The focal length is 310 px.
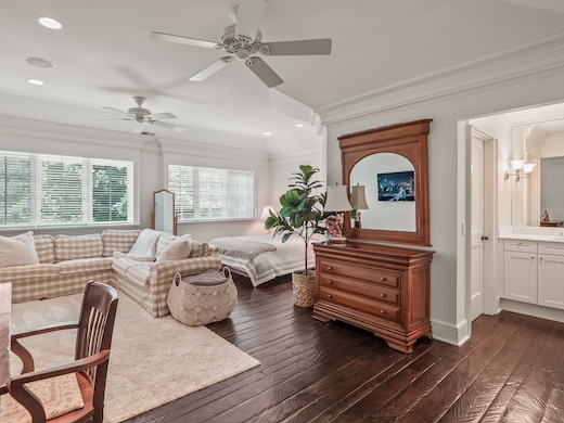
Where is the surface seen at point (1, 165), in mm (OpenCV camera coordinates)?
(-4350, -715, 4520)

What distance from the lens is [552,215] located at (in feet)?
14.0

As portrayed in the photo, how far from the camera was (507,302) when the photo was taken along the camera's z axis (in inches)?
164

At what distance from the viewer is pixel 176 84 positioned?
3833mm

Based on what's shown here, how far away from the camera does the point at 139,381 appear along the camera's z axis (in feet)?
7.56

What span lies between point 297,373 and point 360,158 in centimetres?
243

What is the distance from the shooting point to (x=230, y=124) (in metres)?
5.98

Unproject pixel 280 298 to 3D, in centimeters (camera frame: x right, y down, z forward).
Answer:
(-4, 121, 445)

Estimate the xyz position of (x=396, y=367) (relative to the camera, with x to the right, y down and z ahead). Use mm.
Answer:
(921, 1266, 2697)

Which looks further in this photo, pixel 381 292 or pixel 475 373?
pixel 381 292

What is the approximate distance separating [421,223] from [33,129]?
5.77 meters

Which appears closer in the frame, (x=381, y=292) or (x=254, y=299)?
(x=381, y=292)

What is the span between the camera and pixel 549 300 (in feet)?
12.5

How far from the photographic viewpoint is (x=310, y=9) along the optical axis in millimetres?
2403

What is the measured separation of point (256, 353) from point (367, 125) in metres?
2.76

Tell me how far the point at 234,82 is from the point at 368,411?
359 centimetres

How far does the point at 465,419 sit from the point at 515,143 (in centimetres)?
360

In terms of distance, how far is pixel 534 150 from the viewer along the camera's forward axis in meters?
4.43

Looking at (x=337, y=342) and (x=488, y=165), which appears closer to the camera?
(x=337, y=342)

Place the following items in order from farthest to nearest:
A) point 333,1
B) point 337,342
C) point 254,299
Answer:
point 254,299 > point 337,342 > point 333,1

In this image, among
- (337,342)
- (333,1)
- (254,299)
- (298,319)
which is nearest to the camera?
(333,1)

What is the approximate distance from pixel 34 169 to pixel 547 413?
6.58 m

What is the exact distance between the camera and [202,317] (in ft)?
11.0
